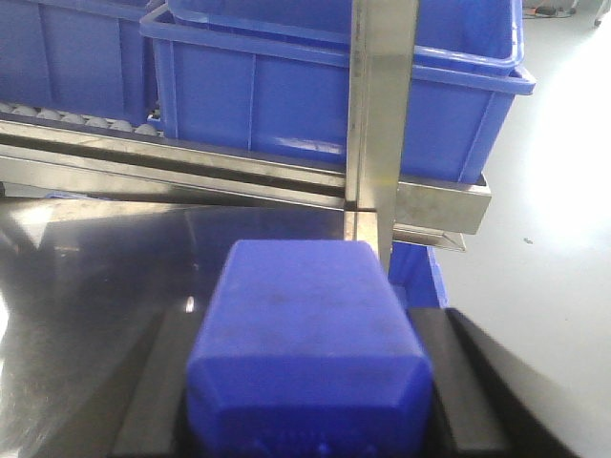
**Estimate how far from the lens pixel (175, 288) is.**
around 47.9 centimetres

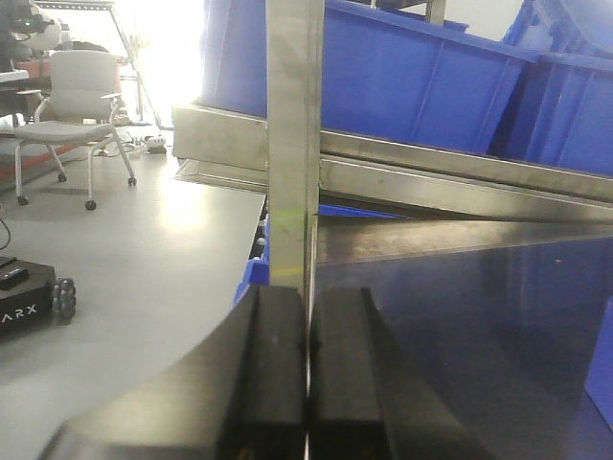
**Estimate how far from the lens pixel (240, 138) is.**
around 61.7 centimetres

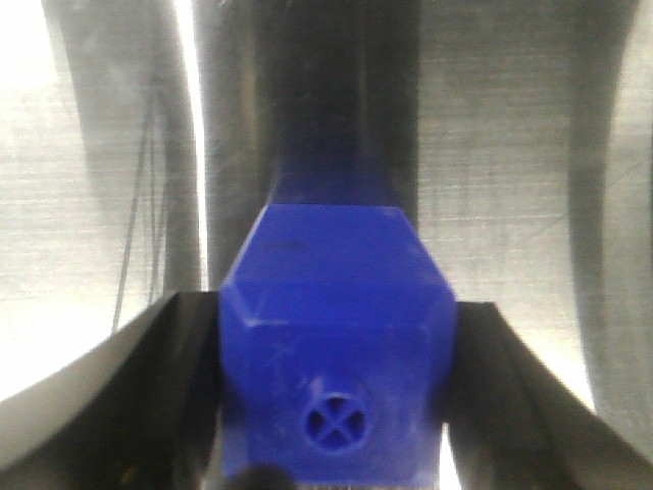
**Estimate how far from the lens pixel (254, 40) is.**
around 15.1 centimetres

